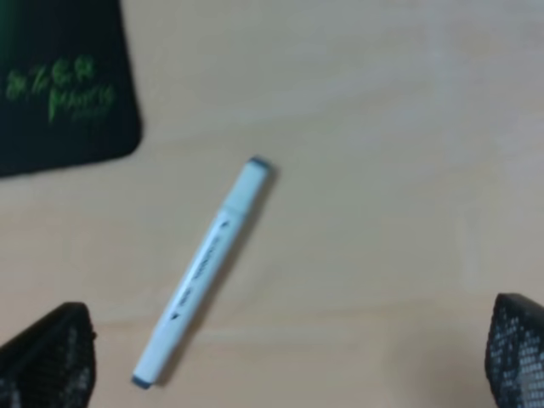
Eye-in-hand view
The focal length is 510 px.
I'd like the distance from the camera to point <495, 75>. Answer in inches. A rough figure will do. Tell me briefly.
Seen from the camera, point <495, 75> lies at a depth of 13 in.
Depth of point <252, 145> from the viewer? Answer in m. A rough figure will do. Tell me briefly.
The depth of point <252, 145> is 0.32 m.
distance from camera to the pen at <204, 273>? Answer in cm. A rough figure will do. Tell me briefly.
Measured from the camera, the pen at <204, 273> is 30 cm away.
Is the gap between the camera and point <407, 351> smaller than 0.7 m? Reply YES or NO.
YES
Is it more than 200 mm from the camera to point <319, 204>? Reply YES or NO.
YES
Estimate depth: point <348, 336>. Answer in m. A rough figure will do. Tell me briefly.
The range from the camera to point <348, 336> is 0.31 m.
